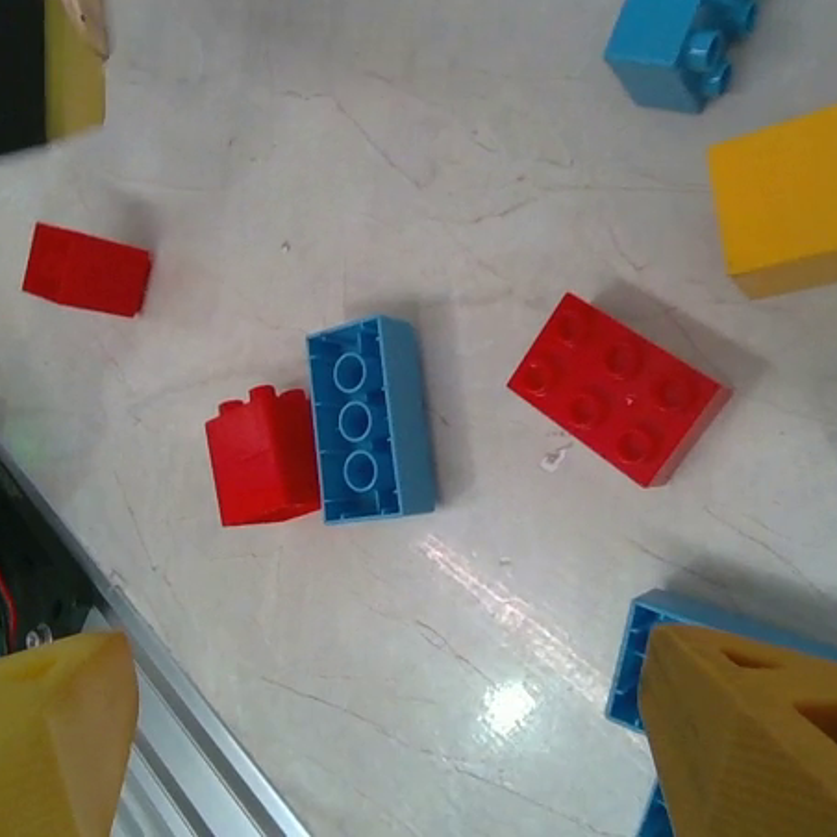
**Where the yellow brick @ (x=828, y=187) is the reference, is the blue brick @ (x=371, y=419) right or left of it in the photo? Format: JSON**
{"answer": "left"}

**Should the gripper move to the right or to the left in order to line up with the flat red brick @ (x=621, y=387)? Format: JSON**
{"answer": "right"}

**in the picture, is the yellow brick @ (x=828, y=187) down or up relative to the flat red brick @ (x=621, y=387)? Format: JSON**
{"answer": "up"}

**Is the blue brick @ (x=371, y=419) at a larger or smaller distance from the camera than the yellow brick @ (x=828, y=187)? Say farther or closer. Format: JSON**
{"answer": "farther"}

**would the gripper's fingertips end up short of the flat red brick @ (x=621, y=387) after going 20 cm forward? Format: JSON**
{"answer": false}

